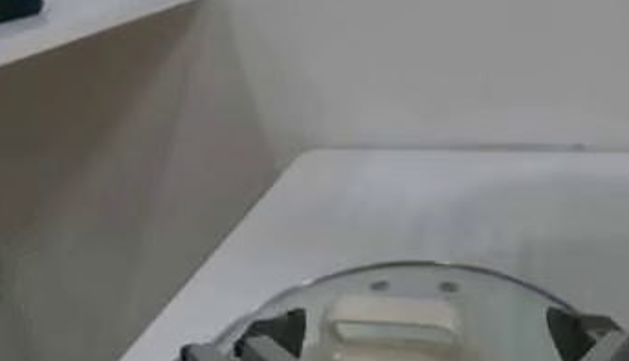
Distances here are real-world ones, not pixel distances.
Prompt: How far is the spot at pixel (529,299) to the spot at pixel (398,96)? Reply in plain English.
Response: It comes to 33.9 cm.

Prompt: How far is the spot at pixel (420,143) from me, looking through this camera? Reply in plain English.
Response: The camera is 71.4 cm from the spot at pixel (420,143).

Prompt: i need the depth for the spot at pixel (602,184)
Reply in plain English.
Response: It's 56.9 cm away.

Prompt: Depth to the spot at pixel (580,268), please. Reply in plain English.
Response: About 45.4 cm.

